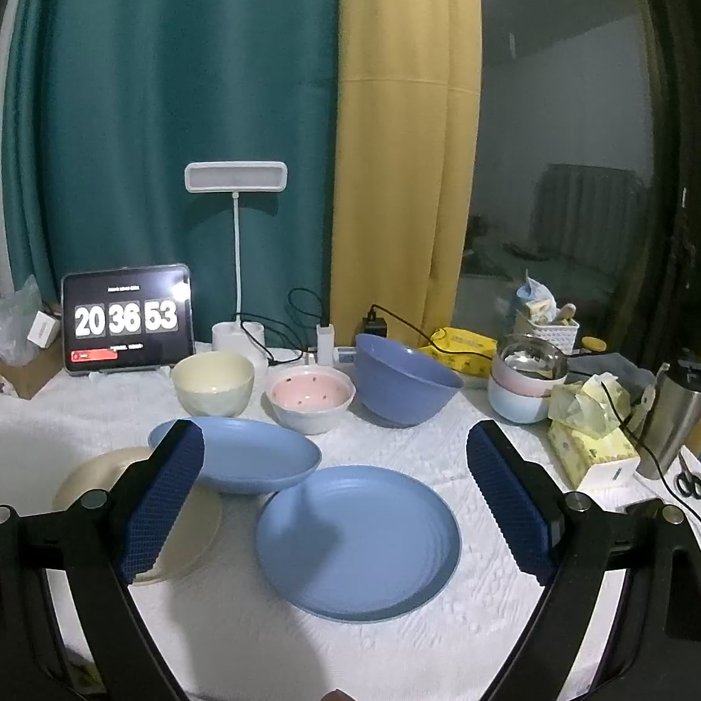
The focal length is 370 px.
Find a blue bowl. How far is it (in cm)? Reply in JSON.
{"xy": [400, 383], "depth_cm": 43.3}
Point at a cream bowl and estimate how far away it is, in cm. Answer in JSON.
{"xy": [195, 378], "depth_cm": 53.1}
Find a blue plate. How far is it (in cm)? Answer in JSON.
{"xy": [360, 542], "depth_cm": 31.5}
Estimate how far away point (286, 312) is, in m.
0.68
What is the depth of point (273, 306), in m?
0.67
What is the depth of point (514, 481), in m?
0.08
